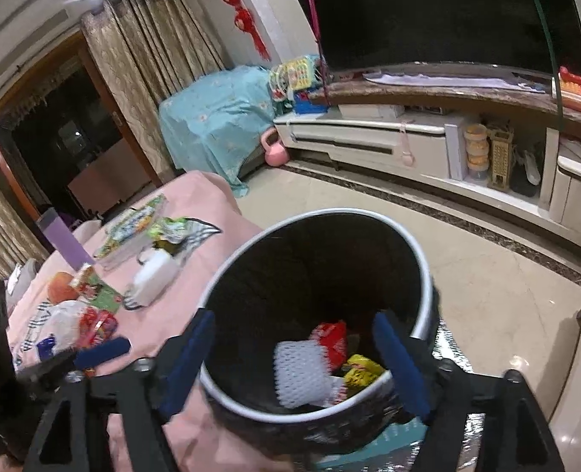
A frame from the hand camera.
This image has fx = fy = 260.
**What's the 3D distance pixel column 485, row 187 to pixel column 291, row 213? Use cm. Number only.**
87.7

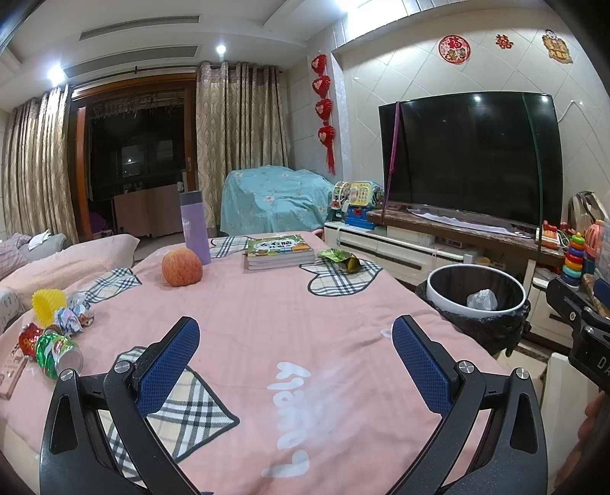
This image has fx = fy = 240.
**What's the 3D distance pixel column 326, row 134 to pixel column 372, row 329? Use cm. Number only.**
202.1

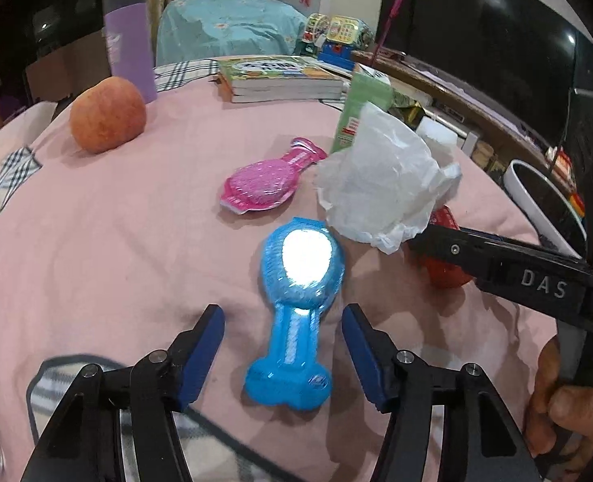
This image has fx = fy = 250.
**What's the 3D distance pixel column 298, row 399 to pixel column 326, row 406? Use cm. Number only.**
1.8

